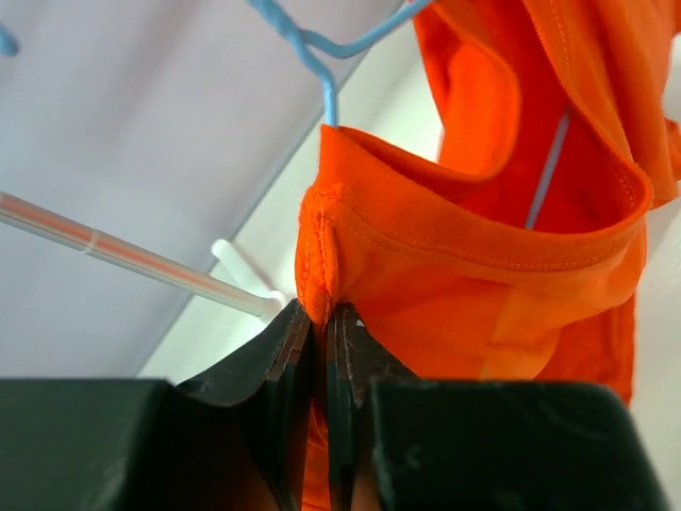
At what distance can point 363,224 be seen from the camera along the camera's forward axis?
0.13 m

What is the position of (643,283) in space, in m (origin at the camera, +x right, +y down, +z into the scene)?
(0.242, 0.017, 0.325)

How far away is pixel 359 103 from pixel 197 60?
224 mm

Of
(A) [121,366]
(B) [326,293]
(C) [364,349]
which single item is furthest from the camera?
(A) [121,366]

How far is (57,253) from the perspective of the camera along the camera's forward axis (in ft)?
1.83

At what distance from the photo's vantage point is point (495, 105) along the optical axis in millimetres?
177

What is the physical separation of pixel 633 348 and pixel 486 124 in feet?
0.80

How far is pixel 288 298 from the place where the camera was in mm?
526

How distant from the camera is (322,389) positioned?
11.6 centimetres

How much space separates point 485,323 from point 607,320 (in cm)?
20.8

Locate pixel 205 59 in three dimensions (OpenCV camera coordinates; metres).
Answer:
(-0.170, -0.264, 0.537)

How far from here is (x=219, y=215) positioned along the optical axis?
666mm

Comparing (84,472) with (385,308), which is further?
(385,308)

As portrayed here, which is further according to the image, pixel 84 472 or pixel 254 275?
pixel 254 275

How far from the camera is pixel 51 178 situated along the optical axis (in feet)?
1.67

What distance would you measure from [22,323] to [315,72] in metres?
0.55

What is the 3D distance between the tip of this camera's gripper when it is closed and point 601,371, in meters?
0.27

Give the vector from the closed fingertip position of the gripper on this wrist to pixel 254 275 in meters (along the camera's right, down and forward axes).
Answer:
(-0.107, 0.001, 0.425)

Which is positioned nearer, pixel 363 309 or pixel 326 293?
pixel 326 293

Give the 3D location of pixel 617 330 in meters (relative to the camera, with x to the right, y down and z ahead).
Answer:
(0.215, 0.052, 0.314)

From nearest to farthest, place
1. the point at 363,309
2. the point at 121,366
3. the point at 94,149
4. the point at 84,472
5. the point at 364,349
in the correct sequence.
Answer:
the point at 84,472 → the point at 364,349 → the point at 363,309 → the point at 94,149 → the point at 121,366

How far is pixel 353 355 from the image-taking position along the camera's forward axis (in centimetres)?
9.2

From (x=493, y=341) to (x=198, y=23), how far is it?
1.731 ft

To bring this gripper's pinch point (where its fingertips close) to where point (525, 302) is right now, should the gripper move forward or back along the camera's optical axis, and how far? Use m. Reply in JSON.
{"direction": "forward", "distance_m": 0.019}

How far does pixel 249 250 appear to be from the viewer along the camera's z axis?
630mm

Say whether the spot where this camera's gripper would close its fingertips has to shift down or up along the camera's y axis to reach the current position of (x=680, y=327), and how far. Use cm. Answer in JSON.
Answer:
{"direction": "down", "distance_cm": 3.1}

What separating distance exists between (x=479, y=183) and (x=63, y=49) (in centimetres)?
50.1
